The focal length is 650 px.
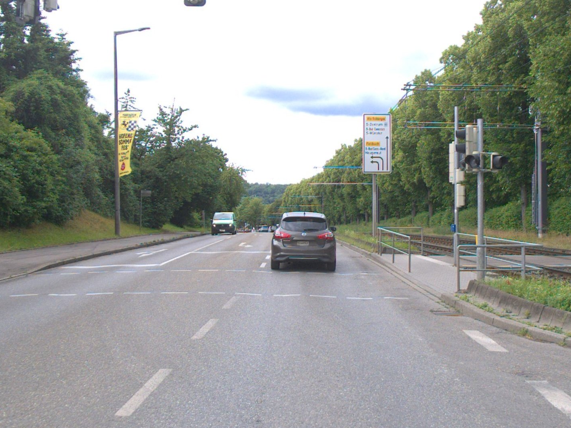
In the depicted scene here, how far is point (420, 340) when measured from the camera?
8086 millimetres

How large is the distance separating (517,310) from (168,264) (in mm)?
11132

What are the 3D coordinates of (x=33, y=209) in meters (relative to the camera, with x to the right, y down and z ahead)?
(-9.74, -0.18, 25.74)

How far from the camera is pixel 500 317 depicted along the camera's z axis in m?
9.46

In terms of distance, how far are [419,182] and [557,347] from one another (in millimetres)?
53824

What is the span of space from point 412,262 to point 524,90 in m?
21.0

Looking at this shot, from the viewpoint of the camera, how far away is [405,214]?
7843 centimetres

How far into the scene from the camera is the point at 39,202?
87.4ft

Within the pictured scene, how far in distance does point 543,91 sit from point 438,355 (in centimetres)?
2540

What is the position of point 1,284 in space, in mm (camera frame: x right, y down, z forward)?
(-6348, 1513, 14917)

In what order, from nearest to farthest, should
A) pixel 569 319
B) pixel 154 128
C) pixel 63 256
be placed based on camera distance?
pixel 569 319 → pixel 63 256 → pixel 154 128

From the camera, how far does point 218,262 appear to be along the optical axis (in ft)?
63.3

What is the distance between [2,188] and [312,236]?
42.4 feet

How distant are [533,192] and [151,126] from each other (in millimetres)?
30907

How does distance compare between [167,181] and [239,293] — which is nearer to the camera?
[239,293]

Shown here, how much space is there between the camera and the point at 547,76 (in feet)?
100

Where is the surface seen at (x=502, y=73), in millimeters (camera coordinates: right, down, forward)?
(12926, -7972, 37898)

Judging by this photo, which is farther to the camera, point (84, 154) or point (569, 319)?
point (84, 154)

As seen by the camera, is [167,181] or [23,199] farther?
[167,181]

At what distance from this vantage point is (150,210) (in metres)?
50.2

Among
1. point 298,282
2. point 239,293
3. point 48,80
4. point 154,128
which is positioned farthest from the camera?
point 154,128

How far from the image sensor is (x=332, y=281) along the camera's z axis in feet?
49.1

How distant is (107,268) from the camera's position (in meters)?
17.9
